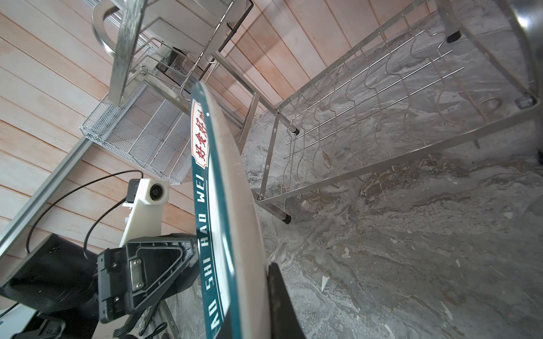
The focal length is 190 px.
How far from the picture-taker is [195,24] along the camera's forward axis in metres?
0.193

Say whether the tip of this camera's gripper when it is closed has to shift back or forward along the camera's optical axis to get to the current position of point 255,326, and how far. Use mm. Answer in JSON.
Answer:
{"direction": "back", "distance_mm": 36}

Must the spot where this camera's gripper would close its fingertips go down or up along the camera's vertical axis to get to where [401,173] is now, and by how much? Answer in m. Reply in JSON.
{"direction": "up", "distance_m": 0.041}

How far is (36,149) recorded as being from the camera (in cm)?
55.8

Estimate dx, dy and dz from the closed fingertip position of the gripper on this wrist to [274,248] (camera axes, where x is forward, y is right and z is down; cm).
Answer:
(27.2, 3.2, 9.9)

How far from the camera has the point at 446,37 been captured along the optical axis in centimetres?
30.7

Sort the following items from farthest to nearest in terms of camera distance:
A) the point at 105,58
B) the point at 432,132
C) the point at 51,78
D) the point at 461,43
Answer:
the point at 105,58
the point at 51,78
the point at 461,43
the point at 432,132

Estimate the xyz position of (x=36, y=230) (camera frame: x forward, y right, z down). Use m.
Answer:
(0.542, -0.634, 0.172)

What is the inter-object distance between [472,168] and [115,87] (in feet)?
1.289

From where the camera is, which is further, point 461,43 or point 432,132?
point 461,43

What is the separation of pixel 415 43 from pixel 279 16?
32.2 centimetres

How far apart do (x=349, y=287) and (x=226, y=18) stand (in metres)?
0.329

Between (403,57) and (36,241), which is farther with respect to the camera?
(36,241)

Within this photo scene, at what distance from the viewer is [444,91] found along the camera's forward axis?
0.270 m

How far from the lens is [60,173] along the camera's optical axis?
0.557 meters

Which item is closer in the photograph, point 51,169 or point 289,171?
point 289,171

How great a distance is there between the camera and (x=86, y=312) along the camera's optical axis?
0.245 m

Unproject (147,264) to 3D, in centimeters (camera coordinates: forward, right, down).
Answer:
(20.0, -11.6, 9.7)

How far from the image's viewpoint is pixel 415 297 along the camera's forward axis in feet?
0.625

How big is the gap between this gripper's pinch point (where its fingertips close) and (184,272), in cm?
16.6

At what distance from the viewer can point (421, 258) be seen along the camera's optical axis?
201 mm

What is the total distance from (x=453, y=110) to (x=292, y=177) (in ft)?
0.893

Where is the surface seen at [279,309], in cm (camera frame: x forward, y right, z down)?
(6.5, 0.7, 4.6)

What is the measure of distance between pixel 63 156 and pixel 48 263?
542 mm

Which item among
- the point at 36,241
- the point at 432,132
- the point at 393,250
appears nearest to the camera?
the point at 393,250

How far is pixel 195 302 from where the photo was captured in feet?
1.553

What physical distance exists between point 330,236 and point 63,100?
0.846m
